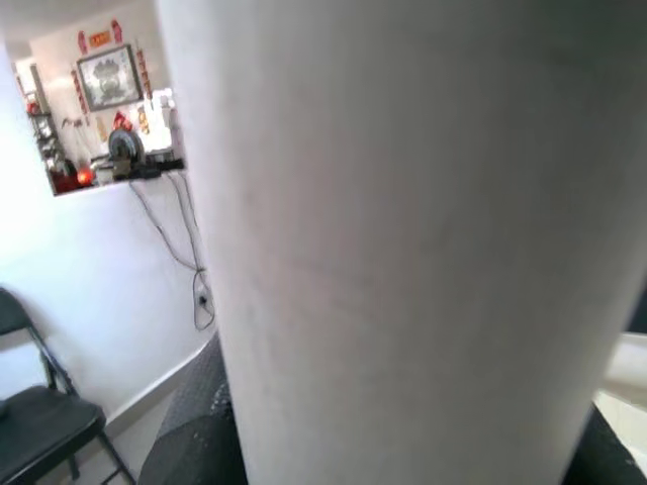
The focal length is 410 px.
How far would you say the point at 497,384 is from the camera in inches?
2.14

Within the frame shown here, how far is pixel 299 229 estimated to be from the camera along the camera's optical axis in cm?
4.8

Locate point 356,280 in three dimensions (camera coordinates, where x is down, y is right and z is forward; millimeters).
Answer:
(5, 4, 49)

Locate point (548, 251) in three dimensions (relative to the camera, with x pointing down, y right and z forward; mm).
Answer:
(2, 26, 48)

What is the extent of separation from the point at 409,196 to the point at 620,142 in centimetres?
2.3

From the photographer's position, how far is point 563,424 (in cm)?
6.0

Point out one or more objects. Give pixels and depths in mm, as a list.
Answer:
- leg (403, 243): 47 mm

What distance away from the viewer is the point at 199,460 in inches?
2.37

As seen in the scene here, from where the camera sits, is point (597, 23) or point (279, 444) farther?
point (279, 444)

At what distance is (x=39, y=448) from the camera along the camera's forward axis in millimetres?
902

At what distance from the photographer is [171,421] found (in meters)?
0.065

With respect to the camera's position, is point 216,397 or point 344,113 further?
point 216,397

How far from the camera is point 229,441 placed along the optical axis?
0.209ft

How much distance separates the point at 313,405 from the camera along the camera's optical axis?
0.057m

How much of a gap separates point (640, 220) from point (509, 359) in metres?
0.023
